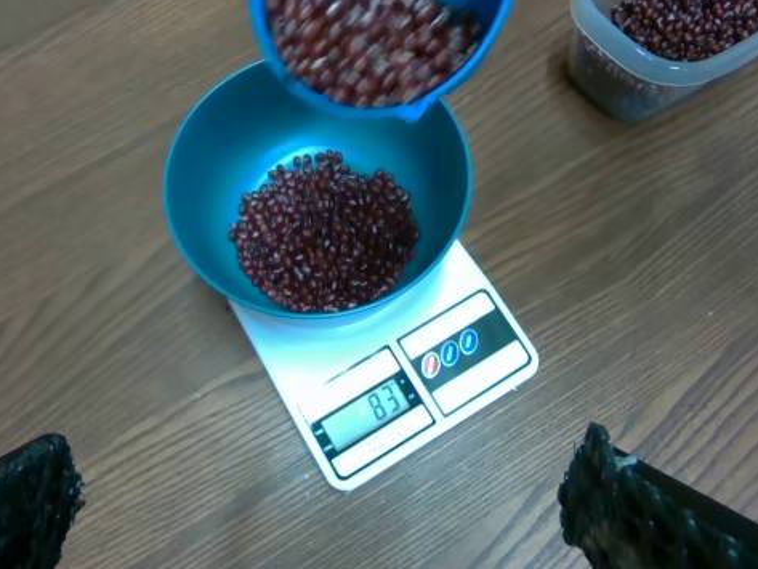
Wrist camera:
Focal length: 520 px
Compute the distance along the gripper's forward axis from the finger tips to the white scale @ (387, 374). -> 0.195 metres
Need the vertical delta between the gripper's pointing axis and the bowl @ (252, 127) in end-effector coordinates. -> up by 0.015 metres
how far in front of the tool tip is the bowl @ (252, 127), along the approach -> 0.267 metres
